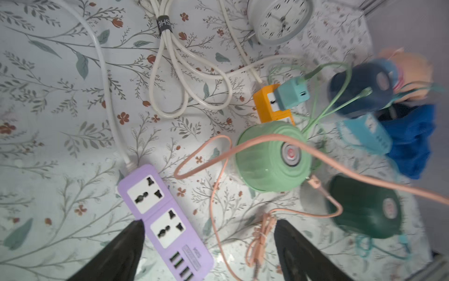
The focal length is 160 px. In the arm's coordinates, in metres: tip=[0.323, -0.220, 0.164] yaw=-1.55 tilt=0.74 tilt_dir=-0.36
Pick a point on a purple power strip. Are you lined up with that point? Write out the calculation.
Purple power strip: pixel (165, 219)
Going straight down, the gripper lands at: (181, 196)
Gap right in the image: about -0.022 m
Gap up in the image: about -0.023 m
Image right, in the arm's axes = (cos(yaw), sin(yaw)) = (cos(-1.55), sin(-1.55)) = (0.021, -1.000)
Image up, in the arm's axes = (-sin(yaw), cos(yaw)) = (1.000, 0.021)
Move = gap right * image right + gap up * image up = -0.022 * (0.021, -1.000) + (-0.023) * (1.000, 0.021) = (-0.023, 0.022) m
New position = tip + move = (0.323, -0.220) + (-0.023, 0.022) = (0.300, -0.198) m
Distance to move = sqrt((-0.023)^2 + 0.022^2) = 0.032 m
Lined up (within 0.02 m)? 0.032 >= 0.02, so no
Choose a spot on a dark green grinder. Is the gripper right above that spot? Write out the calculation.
Dark green grinder: pixel (364, 207)
Going straight down, the gripper lands at: (181, 196)
Gap right in the image: about 0.239 m
Gap up in the image: about -0.012 m
Image right, in the arm's axes = (cos(yaw), sin(yaw)) = (cos(-1.55), sin(-1.55)) = (0.021, -1.000)
Image up, in the arm's axes = (-sin(yaw), cos(yaw)) = (1.000, 0.021)
Move = gap right * image right + gap up * image up = 0.239 * (0.021, -1.000) + (-0.012) * (1.000, 0.021) = (-0.007, -0.239) m
New position = tip + move = (0.323, -0.220) + (-0.007, -0.239) = (0.316, -0.459) m
Distance to move = sqrt((-0.007)^2 + (-0.239)^2) = 0.239 m
Lined up (within 0.02 m)? 0.239 >= 0.02, so no
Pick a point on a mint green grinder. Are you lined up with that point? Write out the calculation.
Mint green grinder: pixel (272, 155)
Going straight down, the gripper lands at: (181, 196)
Gap right in the image: about 0.081 m
Gap up in the image: about 0.048 m
Image right, in the arm's axes = (cos(yaw), sin(yaw)) = (cos(-1.55), sin(-1.55)) = (0.021, -1.000)
Image up, in the arm's axes = (-sin(yaw), cos(yaw)) = (1.000, 0.021)
Move = gap right * image right + gap up * image up = 0.081 * (0.021, -1.000) + 0.048 * (1.000, 0.021) = (0.050, -0.080) m
New position = tip + move = (0.323, -0.220) + (0.050, -0.080) = (0.373, -0.300) m
Distance to move = sqrt(0.050^2 + (-0.080)^2) = 0.094 m
Lined up (within 0.02 m)? 0.094 >= 0.02, so no
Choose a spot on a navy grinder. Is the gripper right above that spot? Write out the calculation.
Navy grinder: pixel (360, 87)
Going straight down, the gripper lands at: (181, 196)
Gap right in the image: about 0.281 m
Gap up in the image: about 0.164 m
Image right, in the arm's axes = (cos(yaw), sin(yaw)) = (cos(-1.55), sin(-1.55)) = (0.021, -1.000)
Image up, in the arm's axes = (-sin(yaw), cos(yaw)) = (1.000, 0.021)
Move = gap right * image right + gap up * image up = 0.281 * (0.021, -1.000) + 0.164 * (1.000, 0.021) = (0.170, -0.278) m
New position = tip + move = (0.323, -0.220) + (0.170, -0.278) = (0.493, -0.498) m
Distance to move = sqrt(0.170^2 + (-0.278)^2) = 0.326 m
Lined up (within 0.02 m)? 0.326 >= 0.02, so no
